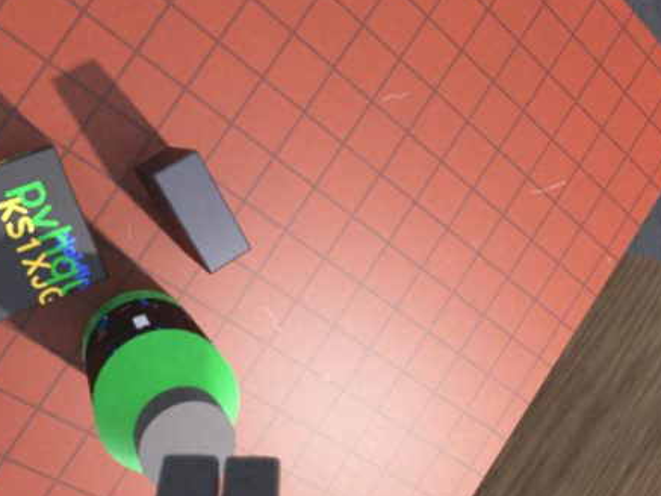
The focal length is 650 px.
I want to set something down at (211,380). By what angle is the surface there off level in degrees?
60 deg.

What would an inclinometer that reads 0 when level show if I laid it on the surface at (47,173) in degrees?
0 deg.

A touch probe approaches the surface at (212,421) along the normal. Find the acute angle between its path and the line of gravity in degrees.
0 deg.

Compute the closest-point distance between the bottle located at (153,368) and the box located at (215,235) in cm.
2.1 cm.

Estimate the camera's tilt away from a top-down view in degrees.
26 deg.

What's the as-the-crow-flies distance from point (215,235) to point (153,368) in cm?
5.5 cm.

